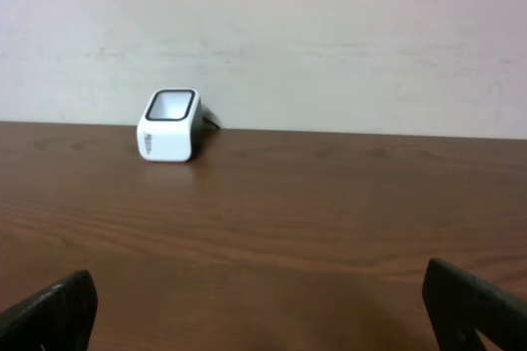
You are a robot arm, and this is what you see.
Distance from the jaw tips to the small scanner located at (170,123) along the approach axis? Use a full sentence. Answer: The forward offset of the small scanner located at (170,123) from the gripper's fingertips along the gripper's pointing direction is 15.9 inches.
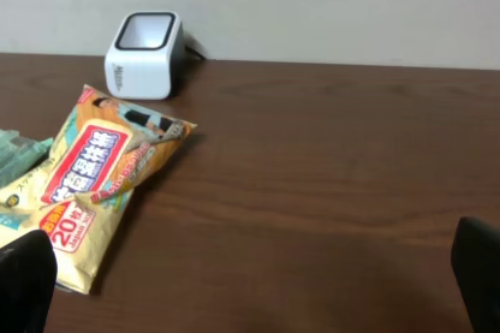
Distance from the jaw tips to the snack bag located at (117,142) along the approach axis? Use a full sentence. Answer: The forward offset of the snack bag located at (117,142) from the gripper's fingertips along the gripper's pointing direction is 9.1 inches.
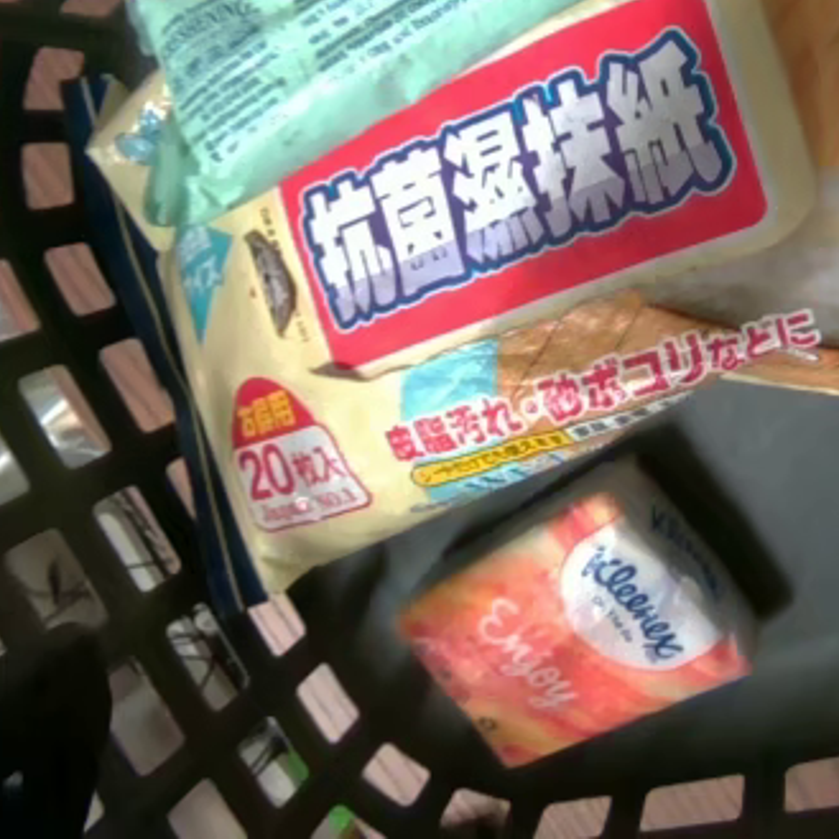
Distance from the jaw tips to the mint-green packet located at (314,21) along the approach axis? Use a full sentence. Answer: The forward offset of the mint-green packet located at (314,21) from the gripper's fingertips along the gripper's pointing direction is 2.7 inches.
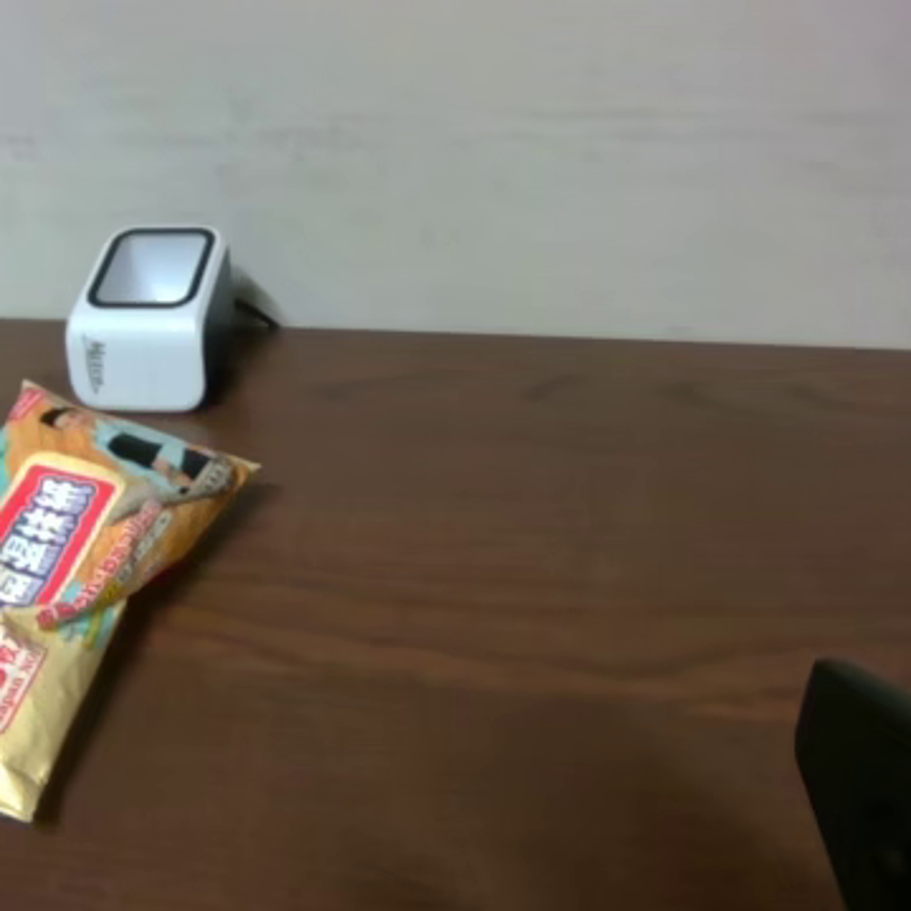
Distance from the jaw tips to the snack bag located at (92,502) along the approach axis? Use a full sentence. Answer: The forward offset of the snack bag located at (92,502) from the gripper's fingertips along the gripper's pointing direction is 9.1 inches.
